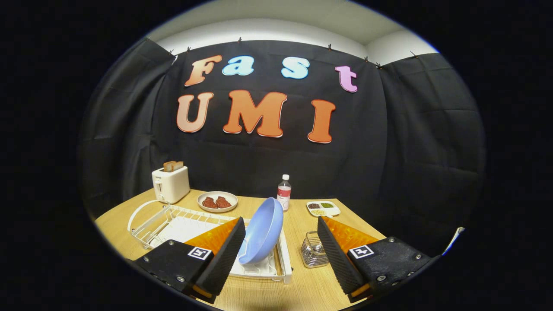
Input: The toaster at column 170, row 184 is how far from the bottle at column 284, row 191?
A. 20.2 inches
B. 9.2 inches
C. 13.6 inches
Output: A
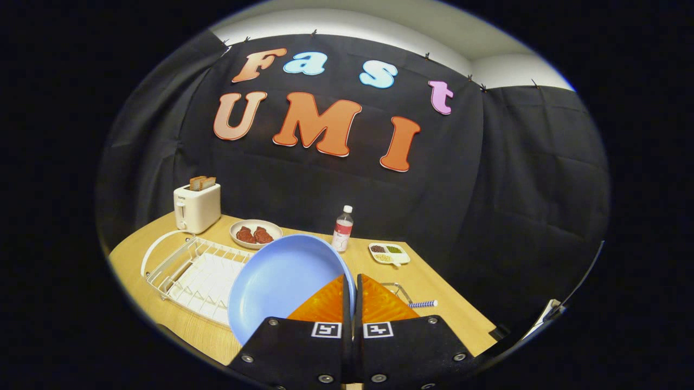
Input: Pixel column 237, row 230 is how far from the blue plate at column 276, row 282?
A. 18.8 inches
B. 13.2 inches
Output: A
